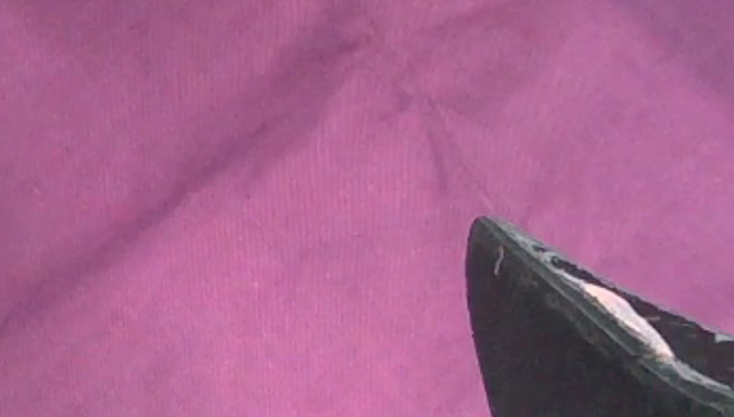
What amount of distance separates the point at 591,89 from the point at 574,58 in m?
0.013

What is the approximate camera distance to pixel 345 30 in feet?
1.005

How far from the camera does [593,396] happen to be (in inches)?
4.23

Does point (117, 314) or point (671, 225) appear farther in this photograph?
point (671, 225)

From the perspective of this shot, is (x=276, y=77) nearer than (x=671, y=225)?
Yes

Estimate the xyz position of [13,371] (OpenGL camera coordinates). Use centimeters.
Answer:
(-10.4, -4.9, -26.2)

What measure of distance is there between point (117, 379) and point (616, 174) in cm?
18.9

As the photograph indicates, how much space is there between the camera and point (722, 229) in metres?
0.362

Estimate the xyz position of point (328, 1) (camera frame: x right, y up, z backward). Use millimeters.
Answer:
(-13, 69, -304)

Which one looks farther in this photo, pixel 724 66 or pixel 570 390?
pixel 724 66

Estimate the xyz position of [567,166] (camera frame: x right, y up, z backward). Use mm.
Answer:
(68, 16, -337)

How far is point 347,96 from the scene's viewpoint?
30.6cm

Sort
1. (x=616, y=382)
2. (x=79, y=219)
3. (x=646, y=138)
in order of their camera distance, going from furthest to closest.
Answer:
(x=646, y=138), (x=79, y=219), (x=616, y=382)

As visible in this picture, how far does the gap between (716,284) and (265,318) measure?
17.0 centimetres

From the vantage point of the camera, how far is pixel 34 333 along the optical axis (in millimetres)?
264

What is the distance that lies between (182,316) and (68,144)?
0.064m

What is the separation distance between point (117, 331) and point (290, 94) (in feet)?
0.307

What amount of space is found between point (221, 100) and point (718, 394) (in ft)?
0.726

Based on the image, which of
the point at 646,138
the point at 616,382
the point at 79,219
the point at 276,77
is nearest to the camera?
the point at 616,382

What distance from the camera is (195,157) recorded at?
285 millimetres

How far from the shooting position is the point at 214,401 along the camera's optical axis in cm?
28.5

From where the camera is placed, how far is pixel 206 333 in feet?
0.935

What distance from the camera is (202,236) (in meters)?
0.285
